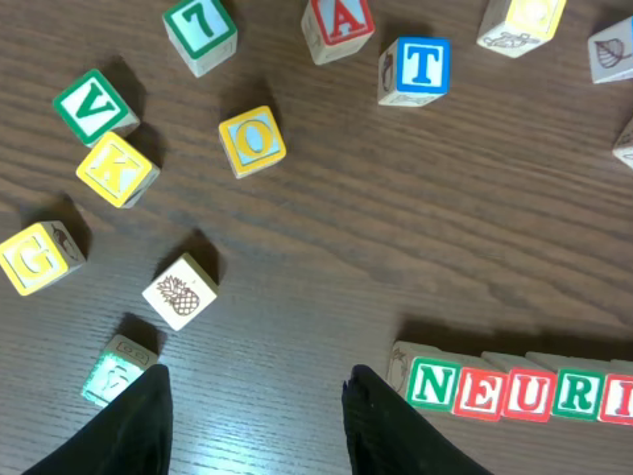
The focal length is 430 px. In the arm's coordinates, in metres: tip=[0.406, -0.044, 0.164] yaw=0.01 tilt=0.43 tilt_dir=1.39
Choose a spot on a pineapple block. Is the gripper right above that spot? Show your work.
Pineapple block: at (180, 292)
Where the gripper would land: (228, 283)
Error right in the image ≈ -0.027 m
Error up in the image ≈ -0.001 m
Image right, in the arm's axes = (cos(yaw), sin(yaw)) = (cos(0.01), sin(0.01)) = (1.000, 0.010)
Image up, in the arm's axes = (-sin(yaw), cos(yaw)) = (-0.010, 1.000)
Move = error right × image right + error up × image up = -0.027 × (1.000, 0.010) + (-0.001) × (-0.010, 1.000) = (-0.027, -0.001) m
Target = tip + move = (0.406, -0.044) + (-0.027, -0.001) = (0.379, -0.045) m
Distance to move = √((-0.027)² + (-0.001)²) = 0.027 m
Lined up (within 0.02 m)? 0.027 ≥ 0.02, so no
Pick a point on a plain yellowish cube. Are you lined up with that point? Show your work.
Plain yellowish cube: at (115, 170)
Where the gripper would land: (228, 283)
Error right in the image ≈ -0.061 m
Error up in the image ≈ 0.065 m
Image right, in the arm's axes = (cos(yaw), sin(yaw)) = (cos(0.01), sin(0.01)) = (1.000, 0.010)
Image up, in the arm's axes = (-sin(yaw), cos(yaw)) = (-0.010, 1.000)
Move = error right × image right + error up × image up = -0.061 × (1.000, 0.010) + 0.065 × (-0.010, 1.000) = (-0.062, 0.064) m
Target = tip + move = (0.406, -0.044) + (-0.062, 0.064) = (0.344, 0.020) m
Distance to move = √((-0.062)² + 0.064²) = 0.089 m
Lined up (within 0.02 m)? 0.089 ≥ 0.02, so no
